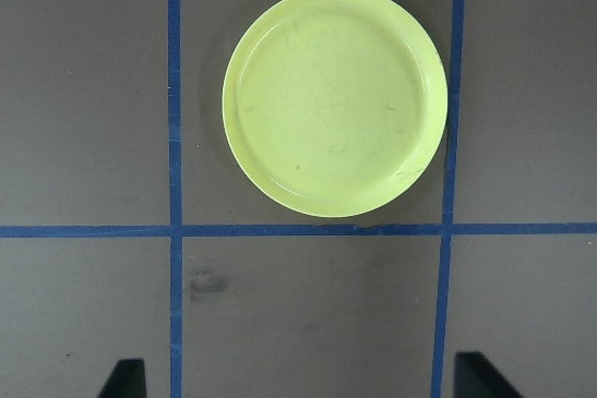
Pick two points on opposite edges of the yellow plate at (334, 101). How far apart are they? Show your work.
Physical span ~ 18.7 cm
Edge pixels: (223, 101), (446, 101)
Apparent span = 446 - 223 = 223 px
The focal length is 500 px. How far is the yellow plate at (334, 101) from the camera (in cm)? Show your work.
Depth = focal length * physical span / apparent span = 500 * 18.7 / 223 = 41.9 cm
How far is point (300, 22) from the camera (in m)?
0.414
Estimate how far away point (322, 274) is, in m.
0.448
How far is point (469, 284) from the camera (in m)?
0.461
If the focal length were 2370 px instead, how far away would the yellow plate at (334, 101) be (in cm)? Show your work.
Depth = focal length * physical span / apparent span = 2370 * 18.7 / 223 = 198.7 cm
